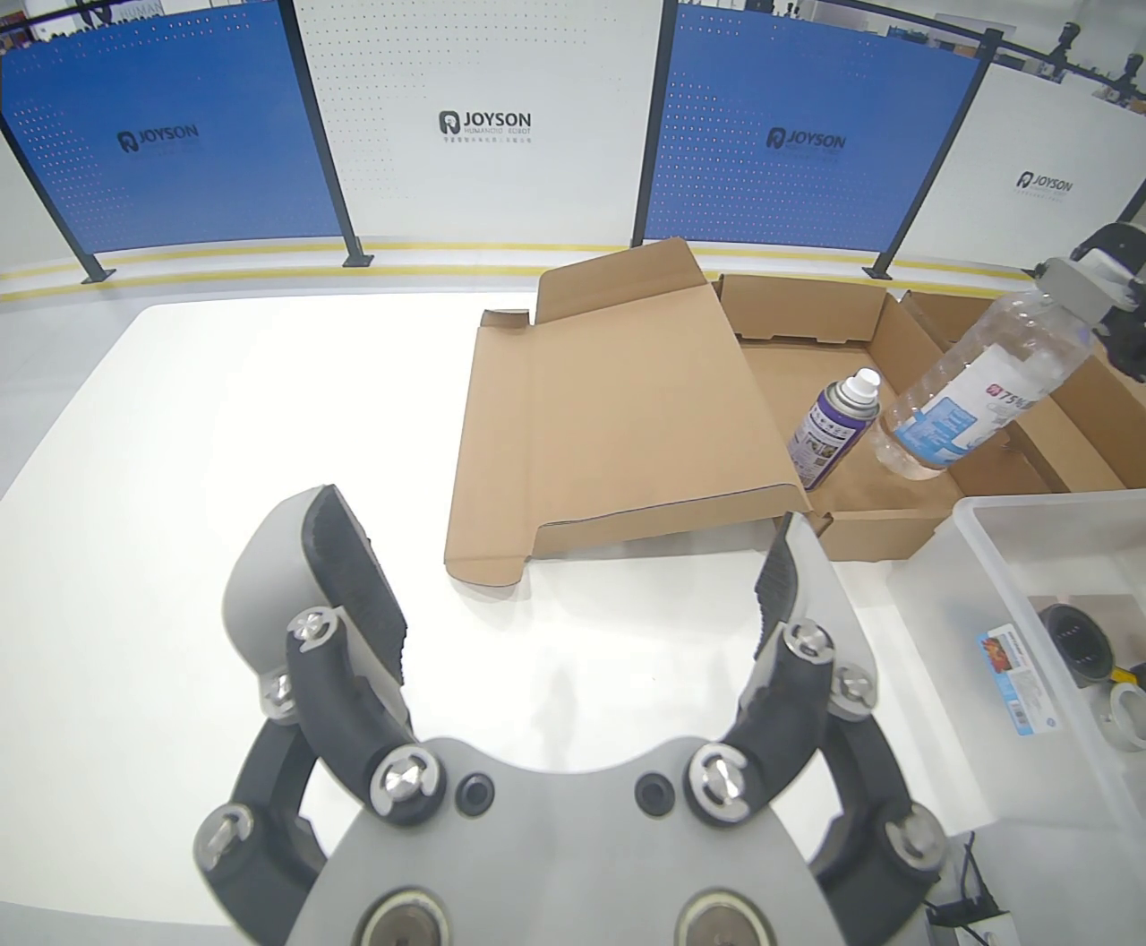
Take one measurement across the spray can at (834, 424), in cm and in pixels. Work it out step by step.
Actual size ≈ 4.4 cm
Edges: (812, 405), (856, 442)
Size in pixels = √((856 − 812)² + (442 − 405)²) = 57 px
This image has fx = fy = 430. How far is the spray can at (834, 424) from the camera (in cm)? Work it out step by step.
Depth = focal length × actual size / size in pixels = 430 × 4.4 / 57 = 33.2 cm
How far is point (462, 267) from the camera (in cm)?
216.0
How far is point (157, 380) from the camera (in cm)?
44.1
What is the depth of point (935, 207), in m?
2.054
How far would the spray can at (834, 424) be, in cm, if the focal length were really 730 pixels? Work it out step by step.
Depth = focal length × actual size / size in pixels = 730 × 4.4 / 57 = 56.4 cm
